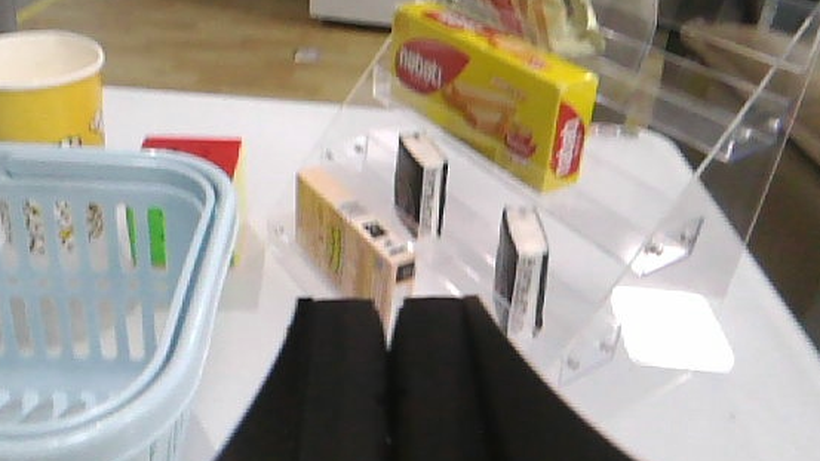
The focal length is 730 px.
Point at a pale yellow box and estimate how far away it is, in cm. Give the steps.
Position in the image: (503, 94)
Edge pixels: (465, 142), (514, 36)
Size in the image = √((514 − 465)² + (142 − 36)²) = 117 px
Real size ≈ 9.0 cm
Distance from the camera = focal length × real size ÷ size in the image = 730 × 9.0 ÷ 117 = 56.2 cm
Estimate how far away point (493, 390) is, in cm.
8.8
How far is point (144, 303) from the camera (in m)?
0.490
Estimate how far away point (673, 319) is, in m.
0.641
